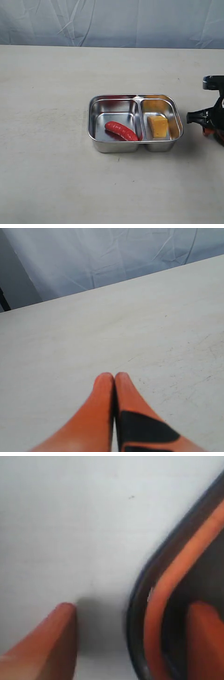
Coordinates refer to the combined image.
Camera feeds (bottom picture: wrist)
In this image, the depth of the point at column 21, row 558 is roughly 5.2 inches.
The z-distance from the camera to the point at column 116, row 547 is 5.2 inches.
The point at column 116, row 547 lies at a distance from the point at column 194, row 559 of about 1.3 inches.
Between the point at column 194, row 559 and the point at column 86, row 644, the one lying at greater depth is the point at column 86, row 644.
